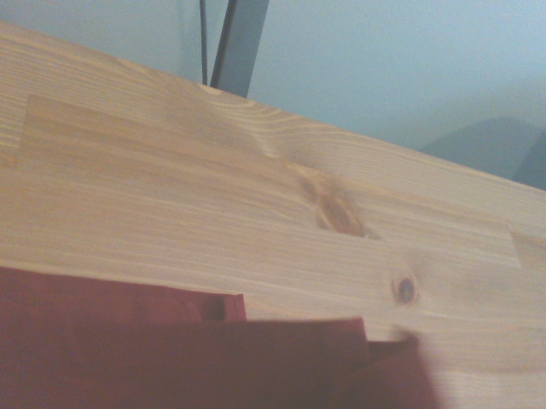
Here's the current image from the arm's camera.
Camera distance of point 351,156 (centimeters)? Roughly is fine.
Looks like 35 centimeters.
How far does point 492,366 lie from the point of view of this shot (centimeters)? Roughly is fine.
The depth is 32 centimeters.
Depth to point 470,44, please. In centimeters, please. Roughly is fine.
The depth is 71 centimeters.
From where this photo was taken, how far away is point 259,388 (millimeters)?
Around 237 millimeters.
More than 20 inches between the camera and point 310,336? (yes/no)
no
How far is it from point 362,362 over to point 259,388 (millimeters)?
Looks like 64 millimeters.
